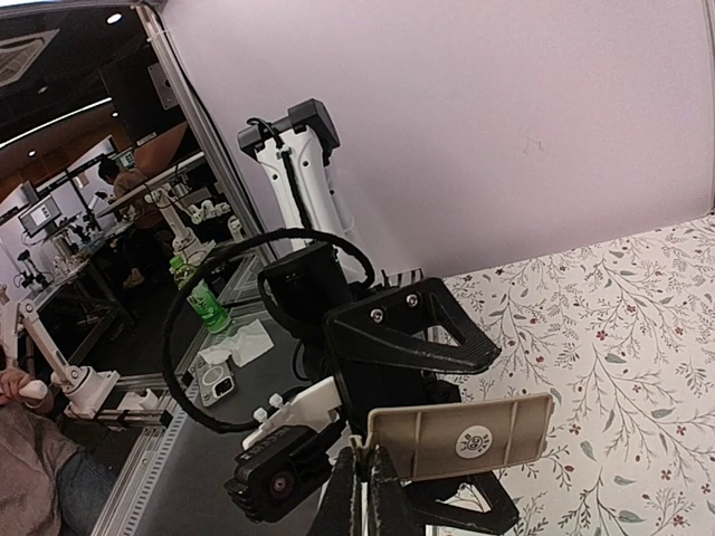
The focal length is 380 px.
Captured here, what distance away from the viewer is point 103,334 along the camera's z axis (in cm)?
285.8

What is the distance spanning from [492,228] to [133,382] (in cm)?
90.5

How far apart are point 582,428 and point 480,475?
295mm

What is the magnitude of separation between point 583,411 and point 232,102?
0.767m

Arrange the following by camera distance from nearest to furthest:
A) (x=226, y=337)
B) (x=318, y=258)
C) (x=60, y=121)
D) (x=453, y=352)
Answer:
(x=453, y=352)
(x=318, y=258)
(x=226, y=337)
(x=60, y=121)

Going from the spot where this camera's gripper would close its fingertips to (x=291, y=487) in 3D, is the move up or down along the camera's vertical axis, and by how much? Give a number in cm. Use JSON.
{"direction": "down", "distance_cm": 5.7}

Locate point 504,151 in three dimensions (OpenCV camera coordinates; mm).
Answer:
(266, -208, 642)

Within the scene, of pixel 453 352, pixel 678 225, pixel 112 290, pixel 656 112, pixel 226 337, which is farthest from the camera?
pixel 112 290

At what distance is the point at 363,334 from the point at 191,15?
71.3 centimetres

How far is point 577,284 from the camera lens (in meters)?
0.584

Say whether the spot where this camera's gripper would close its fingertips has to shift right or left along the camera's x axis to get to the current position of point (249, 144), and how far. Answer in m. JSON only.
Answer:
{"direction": "left", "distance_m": 0.114}

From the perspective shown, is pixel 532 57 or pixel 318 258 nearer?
pixel 318 258

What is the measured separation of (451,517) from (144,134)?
888mm

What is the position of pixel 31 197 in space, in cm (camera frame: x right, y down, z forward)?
(-291.0, -60.5, 248.1)

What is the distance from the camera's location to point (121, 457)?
613mm

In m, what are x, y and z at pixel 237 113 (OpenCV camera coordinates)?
(-0.234, -0.292, 0.668)

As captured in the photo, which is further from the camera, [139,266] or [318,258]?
[139,266]

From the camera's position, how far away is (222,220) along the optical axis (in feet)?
4.153

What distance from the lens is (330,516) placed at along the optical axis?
2.45 inches

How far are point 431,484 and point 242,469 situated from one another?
0.112m

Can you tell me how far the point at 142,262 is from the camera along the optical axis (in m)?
3.236

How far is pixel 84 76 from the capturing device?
3.470m

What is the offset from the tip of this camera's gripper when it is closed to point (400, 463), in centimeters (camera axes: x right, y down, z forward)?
(1.0, 0.3, 0.2)

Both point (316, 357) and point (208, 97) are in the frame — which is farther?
point (208, 97)

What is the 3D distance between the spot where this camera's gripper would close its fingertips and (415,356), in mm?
61

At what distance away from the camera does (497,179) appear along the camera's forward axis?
0.673 meters

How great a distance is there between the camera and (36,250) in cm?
261.0
